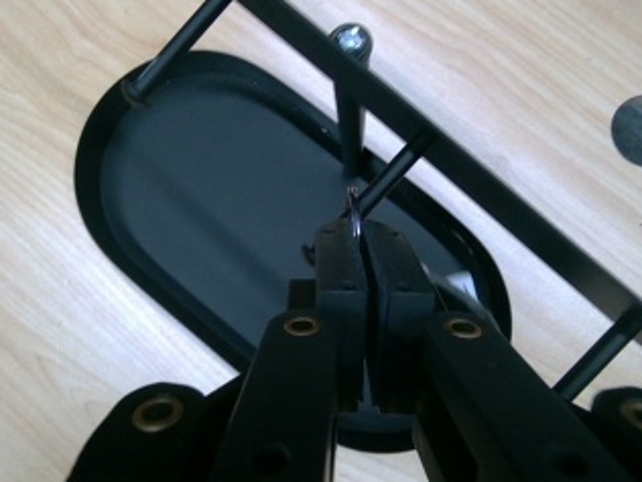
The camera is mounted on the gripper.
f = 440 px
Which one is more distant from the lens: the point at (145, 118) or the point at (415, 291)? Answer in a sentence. When the point at (145, 118) and the point at (415, 291) are compared by camera distance, the farther is the point at (145, 118).
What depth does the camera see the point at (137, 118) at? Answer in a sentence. From the viewpoint of this photo, the point at (137, 118) is 30.5 centimeters away.
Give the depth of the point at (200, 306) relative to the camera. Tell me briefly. The point at (200, 306) sits 29.4 centimeters from the camera.
